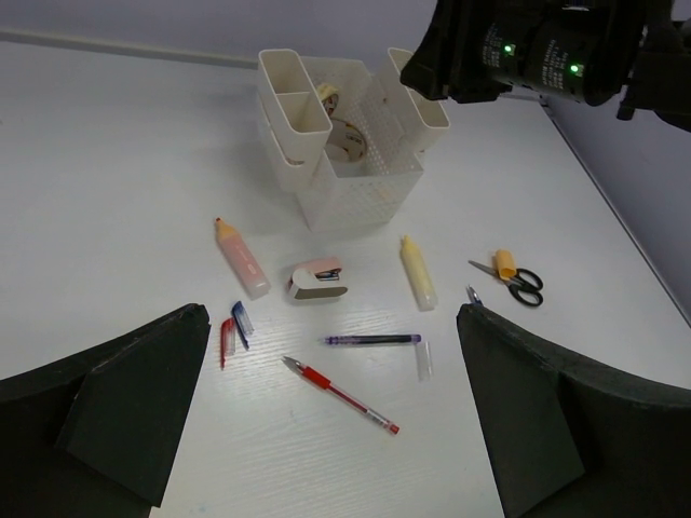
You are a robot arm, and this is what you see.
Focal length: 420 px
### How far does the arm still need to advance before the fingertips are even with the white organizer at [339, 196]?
Something like 26.6 centimeters.

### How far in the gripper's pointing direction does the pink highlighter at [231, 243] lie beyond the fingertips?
22.5 centimeters along the approach axis.

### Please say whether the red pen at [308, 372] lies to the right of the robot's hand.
No.

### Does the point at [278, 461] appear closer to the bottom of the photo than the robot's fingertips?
Yes.

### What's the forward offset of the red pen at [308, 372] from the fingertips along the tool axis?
The red pen at [308, 372]: 9.9 centimeters.

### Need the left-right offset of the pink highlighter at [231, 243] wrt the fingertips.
Something like 12.0 centimeters left.

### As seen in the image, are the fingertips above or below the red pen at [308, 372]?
In the image, the fingertips are above the red pen at [308, 372].

